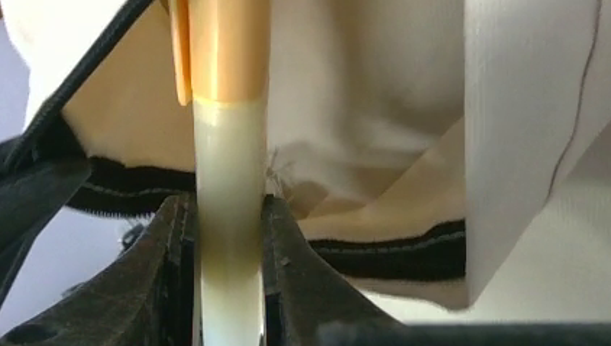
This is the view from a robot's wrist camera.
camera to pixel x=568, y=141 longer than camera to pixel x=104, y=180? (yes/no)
No.

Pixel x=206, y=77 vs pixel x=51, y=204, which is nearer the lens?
Pixel x=206, y=77.

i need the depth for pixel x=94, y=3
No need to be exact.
Approximately 12 cm.

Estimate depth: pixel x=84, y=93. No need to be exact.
Approximately 14 cm.

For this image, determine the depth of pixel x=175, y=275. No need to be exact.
Approximately 10 cm.

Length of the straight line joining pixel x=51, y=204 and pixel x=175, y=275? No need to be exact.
Approximately 7 cm.

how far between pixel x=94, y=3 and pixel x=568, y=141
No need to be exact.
Approximately 9 cm.

